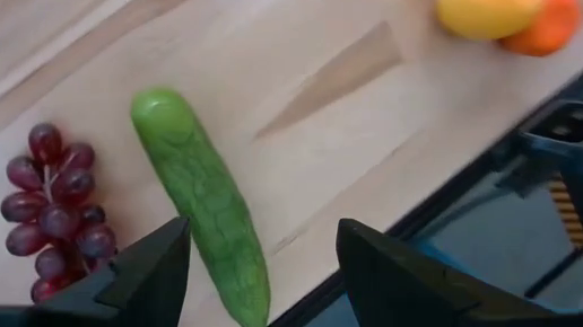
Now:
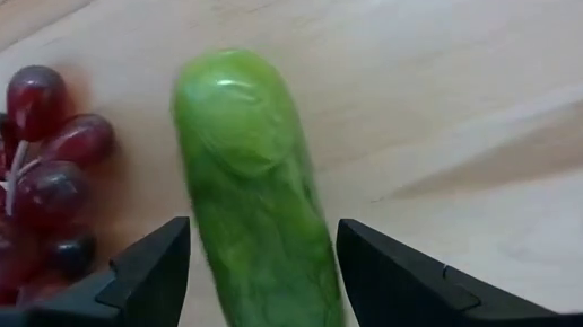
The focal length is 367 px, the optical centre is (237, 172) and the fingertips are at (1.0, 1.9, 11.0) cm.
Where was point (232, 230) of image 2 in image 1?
[177, 172]
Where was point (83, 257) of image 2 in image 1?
[100, 217]
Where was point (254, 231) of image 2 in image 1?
[189, 169]
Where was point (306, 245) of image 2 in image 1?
[215, 170]
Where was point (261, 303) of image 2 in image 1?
[203, 205]
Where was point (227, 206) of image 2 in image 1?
[173, 160]
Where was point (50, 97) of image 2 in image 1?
[54, 139]
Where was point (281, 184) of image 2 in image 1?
[195, 142]
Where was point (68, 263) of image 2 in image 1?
[94, 221]
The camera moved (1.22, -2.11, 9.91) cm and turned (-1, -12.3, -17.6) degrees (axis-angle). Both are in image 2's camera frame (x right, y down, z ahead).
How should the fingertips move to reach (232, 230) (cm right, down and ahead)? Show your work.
Match in image 1: (177, 172)
Lens distortion: small
With the camera's turn undone = (177, 172) rotated by (1, 12.3, 17.6) degrees = (259, 160)
Parallax in y = 160 - 230 = -70 px
Pixels from centre = 160 - 172 = -12 px
Depth = (focal length * move down - pixels from centre * move ahead) / parallax = (367 * (-2.11) - (-12) * 9.91) / (-70) = (-774.37 - (-118.92)) / (-70) = -655.45 / (-70) = 9.4 cm
Right of the camera = (x - centre x) * depth / focal length = (232 - 237) * 9.4 / 367 = -0.1 cm
Down from the camera = (y - centre y) * depth / focal length = (230 - 172) * 9.4 / 367 = 1.5 cm
Offset = (right, down, depth) - fingertips = (-0.1, 1.5, 9.4) - (1.0, 1.9, 11.0) = (-1.1, -0.4, -1.6) cm
Between the fingers? yes
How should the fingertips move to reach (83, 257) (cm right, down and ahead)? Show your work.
Match in image 1: (100, 217)
Lens distortion: small
With the camera's turn undone = (100, 217) rotated by (1, 12.3, 17.6) degrees = (178, 179)
Parallax in x = 178 - 83 = 95 px
Pixels from centre = 178 - 237 = -59 px
Depth = (focal length * move right - pixels from centre * move ahead) / parallax = (367 * 1.22 - (-59) * 9.91) / 95 = (447.74 - (-584.69)) / 95 = 1032.43 / 95 = 10.9 cm
Right of the camera = (x - centre x) * depth / focal length = (83 - 237) * 10.9 / 367 = -4.6 cm
Down from the camera = (y - centre y) * depth / focal length = (257 - 172) * 10.9 / 367 = 2.5 cm
Offset = (right, down, depth) - fingertips = (-4.6, 2.5, 10.9) - (1.0, 1.9, 11.0) = (-5.6, 0.6, -0.1) cm
Between the fingers? no
